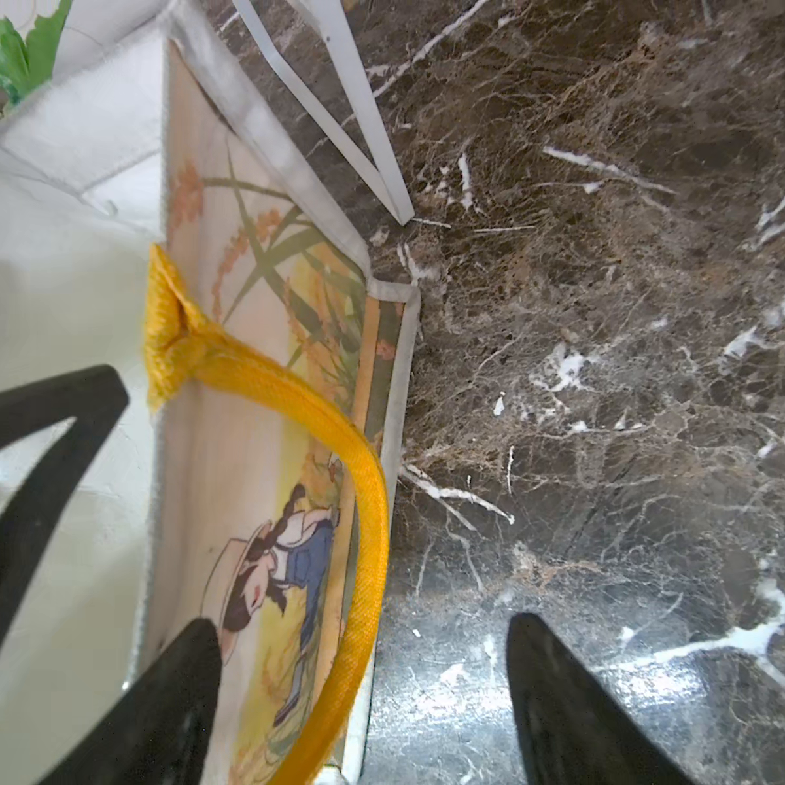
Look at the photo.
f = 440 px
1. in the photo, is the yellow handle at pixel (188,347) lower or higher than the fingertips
higher
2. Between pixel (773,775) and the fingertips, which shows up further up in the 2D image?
the fingertips
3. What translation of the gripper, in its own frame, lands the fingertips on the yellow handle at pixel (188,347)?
42 millimetres left, 45 millimetres up, 42 millimetres forward
